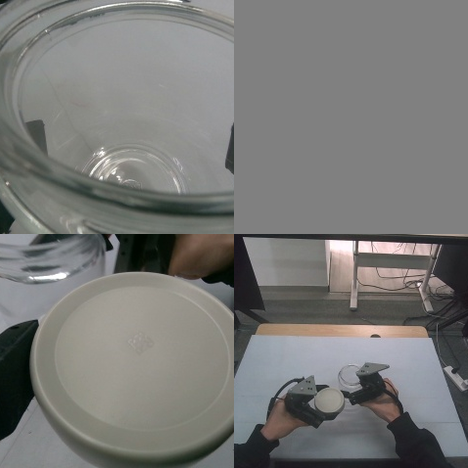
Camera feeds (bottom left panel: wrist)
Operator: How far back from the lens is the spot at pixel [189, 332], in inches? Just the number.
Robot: 3.4
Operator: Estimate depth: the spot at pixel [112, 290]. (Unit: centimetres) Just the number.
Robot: 9.8
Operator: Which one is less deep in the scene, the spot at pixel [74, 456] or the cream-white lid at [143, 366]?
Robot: cream-white lid at [143, 366]
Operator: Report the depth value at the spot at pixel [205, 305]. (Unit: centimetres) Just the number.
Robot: 9.3
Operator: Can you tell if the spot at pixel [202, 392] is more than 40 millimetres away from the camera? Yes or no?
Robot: Yes.
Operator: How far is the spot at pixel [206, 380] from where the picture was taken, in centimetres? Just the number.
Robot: 7.5
